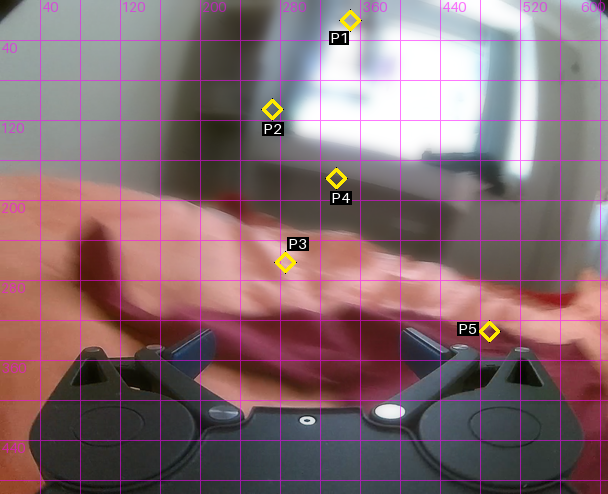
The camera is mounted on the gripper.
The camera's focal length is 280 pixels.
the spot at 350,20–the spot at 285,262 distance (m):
2.55
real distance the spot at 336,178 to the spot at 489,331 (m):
1.89
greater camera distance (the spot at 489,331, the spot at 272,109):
spot at 272,109
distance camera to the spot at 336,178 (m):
2.15
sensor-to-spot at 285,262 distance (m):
0.58
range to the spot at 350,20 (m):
1.83
